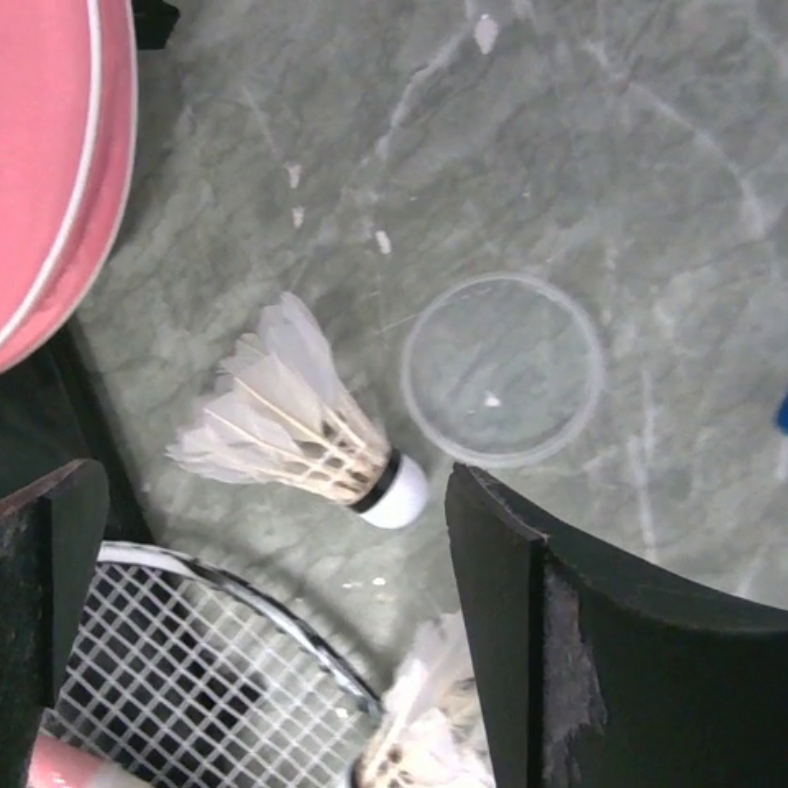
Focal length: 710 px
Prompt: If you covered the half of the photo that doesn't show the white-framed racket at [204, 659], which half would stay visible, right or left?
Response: Left.

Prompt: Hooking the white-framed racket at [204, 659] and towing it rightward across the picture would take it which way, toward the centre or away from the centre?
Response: Toward the centre.

